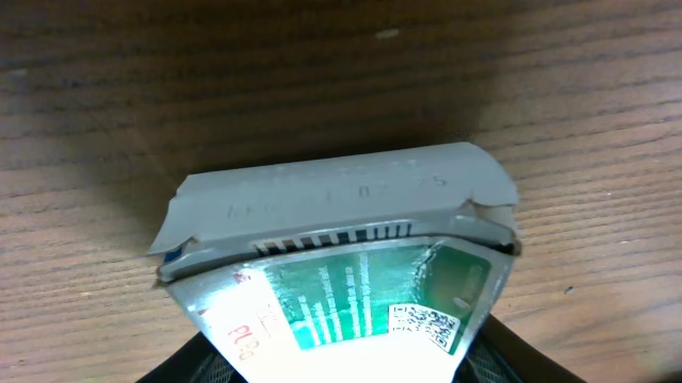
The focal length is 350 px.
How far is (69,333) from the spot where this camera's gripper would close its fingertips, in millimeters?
76

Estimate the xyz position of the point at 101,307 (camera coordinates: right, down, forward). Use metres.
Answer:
(-0.062, 0.031, 0.090)

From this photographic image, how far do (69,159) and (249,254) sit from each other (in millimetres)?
36

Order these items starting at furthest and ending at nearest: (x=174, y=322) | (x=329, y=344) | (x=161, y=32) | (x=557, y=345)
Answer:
(x=557, y=345) > (x=174, y=322) > (x=329, y=344) > (x=161, y=32)

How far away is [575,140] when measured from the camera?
0.07 metres

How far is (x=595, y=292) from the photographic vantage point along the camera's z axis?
128 mm

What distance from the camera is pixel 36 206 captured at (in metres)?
0.06

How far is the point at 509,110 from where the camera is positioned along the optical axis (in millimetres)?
64

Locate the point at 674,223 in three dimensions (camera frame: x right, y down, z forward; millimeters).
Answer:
(99, 10, 101)

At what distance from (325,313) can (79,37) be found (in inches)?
2.23

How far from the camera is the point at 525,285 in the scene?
117 millimetres

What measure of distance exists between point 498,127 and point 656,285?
12.4 centimetres

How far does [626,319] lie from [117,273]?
7.93 inches

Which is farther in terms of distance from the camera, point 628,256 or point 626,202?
point 628,256

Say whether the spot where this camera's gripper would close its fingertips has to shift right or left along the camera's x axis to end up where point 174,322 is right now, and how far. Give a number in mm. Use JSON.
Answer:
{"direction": "left", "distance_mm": 48}

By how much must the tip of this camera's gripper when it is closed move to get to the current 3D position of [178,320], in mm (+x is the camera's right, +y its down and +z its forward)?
(-46, 3, 5)

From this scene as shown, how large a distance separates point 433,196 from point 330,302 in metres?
0.03

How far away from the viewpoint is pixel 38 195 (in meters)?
0.06

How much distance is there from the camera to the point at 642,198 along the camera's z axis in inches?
3.53

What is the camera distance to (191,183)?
60mm

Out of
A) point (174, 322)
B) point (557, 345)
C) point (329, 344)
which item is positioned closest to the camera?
point (329, 344)

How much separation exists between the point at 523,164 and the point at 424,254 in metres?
0.04

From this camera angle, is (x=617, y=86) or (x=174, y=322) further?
(x=174, y=322)

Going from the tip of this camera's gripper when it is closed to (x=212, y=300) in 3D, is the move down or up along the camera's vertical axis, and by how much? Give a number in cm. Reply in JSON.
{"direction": "up", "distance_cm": 1.7}

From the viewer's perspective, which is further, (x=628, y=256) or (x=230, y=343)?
(x=628, y=256)

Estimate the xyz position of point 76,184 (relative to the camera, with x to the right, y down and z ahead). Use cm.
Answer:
(-4.7, -0.1, 6.2)

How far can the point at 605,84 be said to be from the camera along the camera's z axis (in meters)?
0.06
